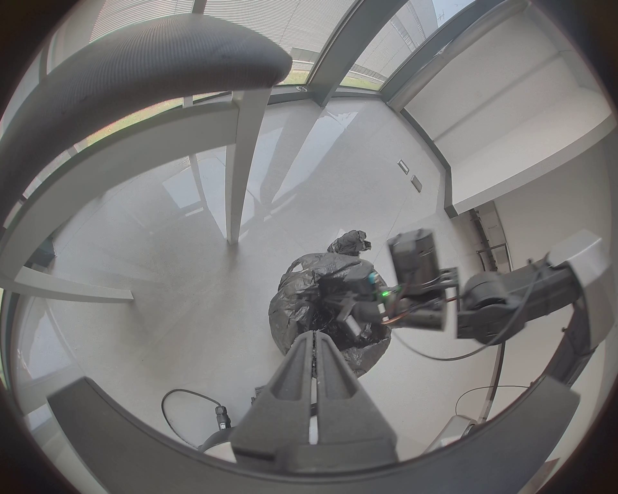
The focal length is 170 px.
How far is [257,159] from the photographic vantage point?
0.561m

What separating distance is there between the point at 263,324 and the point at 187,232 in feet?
1.094

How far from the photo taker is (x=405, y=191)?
3.167ft

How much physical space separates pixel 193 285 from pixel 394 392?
869 millimetres

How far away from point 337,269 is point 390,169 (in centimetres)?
101.8

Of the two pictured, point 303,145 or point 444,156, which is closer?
point 303,145

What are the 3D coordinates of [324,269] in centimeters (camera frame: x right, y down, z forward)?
(2.6, 3.6, 27.1)

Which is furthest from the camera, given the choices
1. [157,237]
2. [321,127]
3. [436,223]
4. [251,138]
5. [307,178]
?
[436,223]

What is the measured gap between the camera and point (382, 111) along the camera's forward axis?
135.9 cm

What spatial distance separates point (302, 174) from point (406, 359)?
0.933 metres

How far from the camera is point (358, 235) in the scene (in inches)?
16.87

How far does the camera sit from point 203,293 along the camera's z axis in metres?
0.381

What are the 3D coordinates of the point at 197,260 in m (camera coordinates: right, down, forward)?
(-0.300, 0.033, 0.395)

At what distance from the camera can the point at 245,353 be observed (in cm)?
38.3

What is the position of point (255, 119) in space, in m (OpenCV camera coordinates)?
(-0.050, -0.121, 0.128)

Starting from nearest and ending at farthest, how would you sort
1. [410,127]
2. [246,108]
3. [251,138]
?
[246,108], [251,138], [410,127]

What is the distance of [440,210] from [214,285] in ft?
5.408

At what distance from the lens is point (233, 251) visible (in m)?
0.445

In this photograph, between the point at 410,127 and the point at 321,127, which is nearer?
the point at 321,127

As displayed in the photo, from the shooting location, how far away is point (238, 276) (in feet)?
1.424

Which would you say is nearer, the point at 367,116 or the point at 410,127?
the point at 367,116

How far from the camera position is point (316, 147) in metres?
0.713

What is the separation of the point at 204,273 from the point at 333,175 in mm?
629
